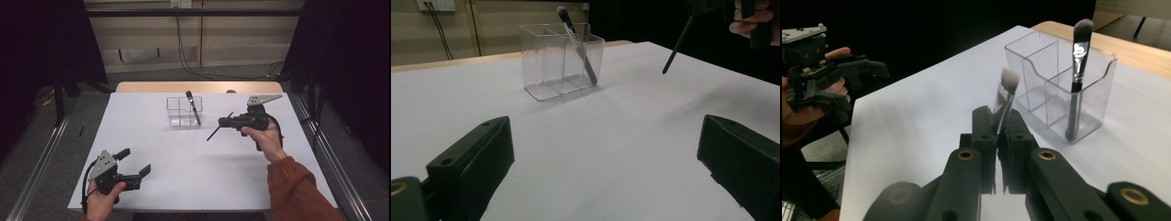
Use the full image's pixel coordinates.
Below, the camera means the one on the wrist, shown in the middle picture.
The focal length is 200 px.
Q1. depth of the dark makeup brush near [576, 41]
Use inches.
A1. about 11.7 in

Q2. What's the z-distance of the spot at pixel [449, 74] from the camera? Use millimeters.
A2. about 351 mm

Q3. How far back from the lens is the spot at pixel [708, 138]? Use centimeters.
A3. about 7.6 cm

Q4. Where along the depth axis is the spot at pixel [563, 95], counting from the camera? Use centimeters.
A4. about 33.4 cm

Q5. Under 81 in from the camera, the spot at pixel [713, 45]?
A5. yes

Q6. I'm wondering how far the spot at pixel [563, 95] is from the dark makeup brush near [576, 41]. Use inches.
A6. about 3.5 in

